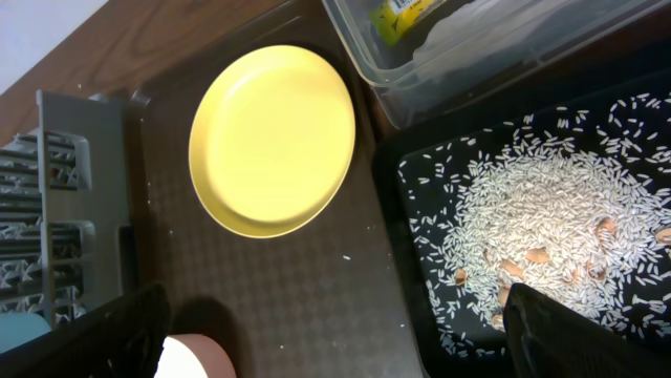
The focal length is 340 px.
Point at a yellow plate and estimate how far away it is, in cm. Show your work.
Position in the image: (271, 143)
Opposite edges: (240, 234), (302, 48)
Span in the image = sqrt((302 - 240)^2 + (234 - 48)^2) = 196 px
Real span: about 18.7 cm
Depth = focal length * real span / span in the image = 340 * 18.7 / 196 = 32.4 cm
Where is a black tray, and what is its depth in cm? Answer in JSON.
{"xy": [509, 105], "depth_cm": 25.6}
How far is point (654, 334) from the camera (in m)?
0.212
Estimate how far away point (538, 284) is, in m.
0.237
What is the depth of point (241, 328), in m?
0.332
